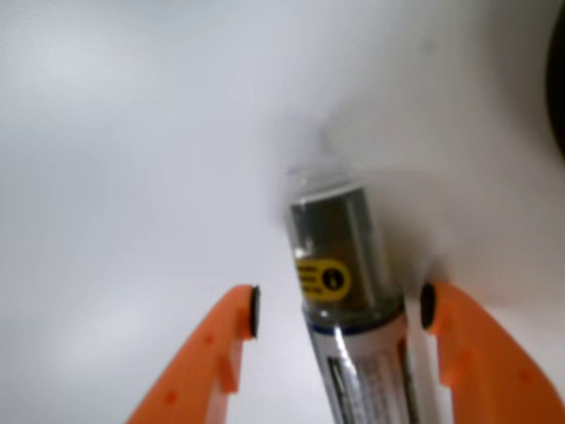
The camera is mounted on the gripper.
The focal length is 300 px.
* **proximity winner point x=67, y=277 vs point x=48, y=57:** point x=48, y=57
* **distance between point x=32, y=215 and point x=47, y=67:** 67 millimeters
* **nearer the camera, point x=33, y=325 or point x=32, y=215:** point x=32, y=215
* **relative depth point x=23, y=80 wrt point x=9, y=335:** -51 millimeters
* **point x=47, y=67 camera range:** 109 millimeters
